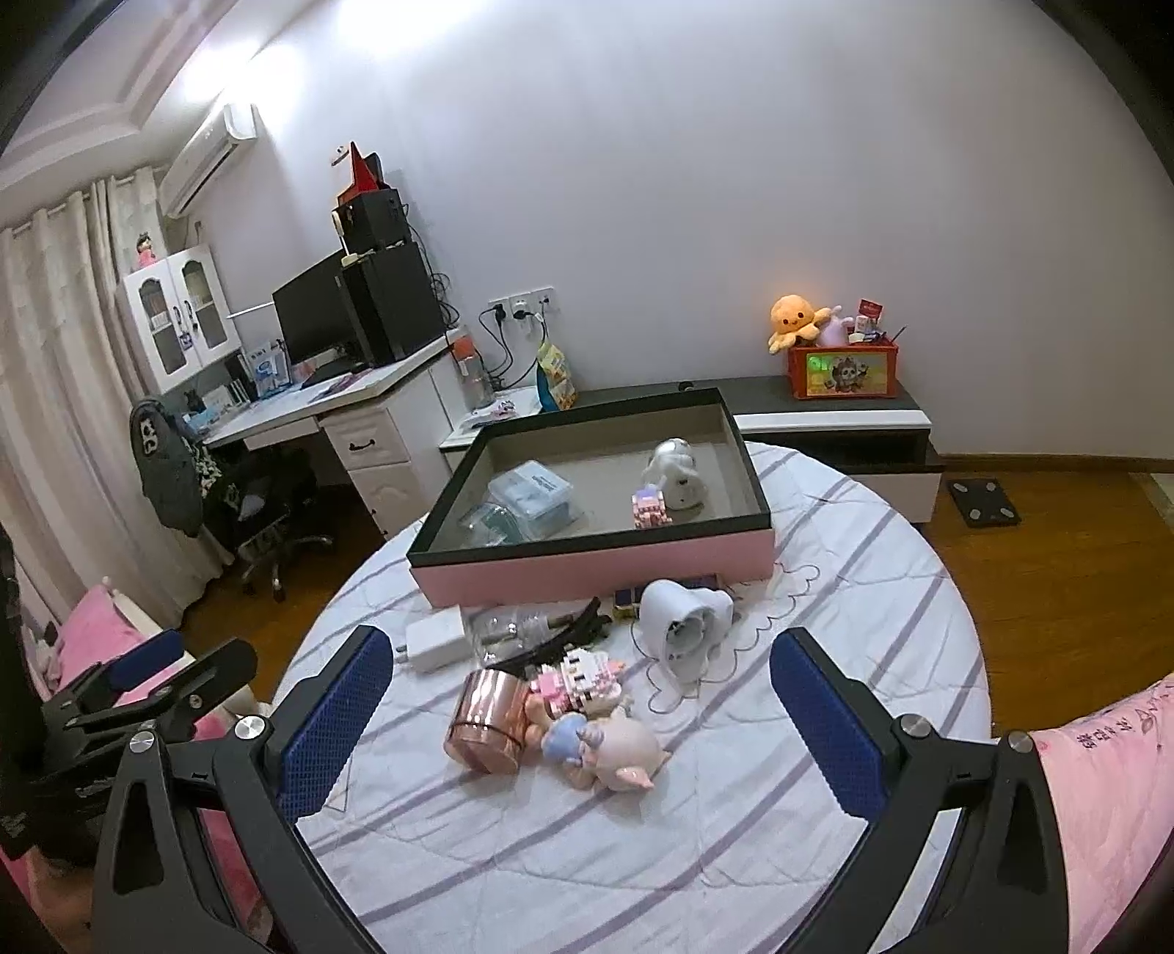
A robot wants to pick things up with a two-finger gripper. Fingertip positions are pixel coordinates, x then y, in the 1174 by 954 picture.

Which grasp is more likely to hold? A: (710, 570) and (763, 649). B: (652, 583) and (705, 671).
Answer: B

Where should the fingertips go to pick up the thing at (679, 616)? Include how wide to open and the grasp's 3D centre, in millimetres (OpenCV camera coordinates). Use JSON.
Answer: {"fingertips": [[641, 665], [740, 586]], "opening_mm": 86, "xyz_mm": [72, 75, 268]}

